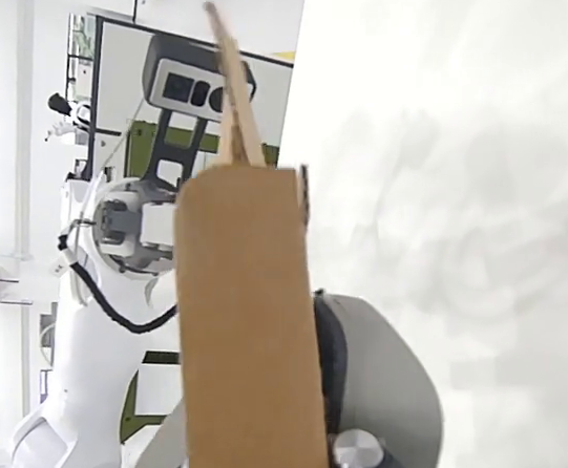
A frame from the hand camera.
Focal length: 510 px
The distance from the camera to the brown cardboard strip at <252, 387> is 8.3 centimeters.
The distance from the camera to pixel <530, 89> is 28.8 centimeters.
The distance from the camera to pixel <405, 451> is 9.6 centimeters.
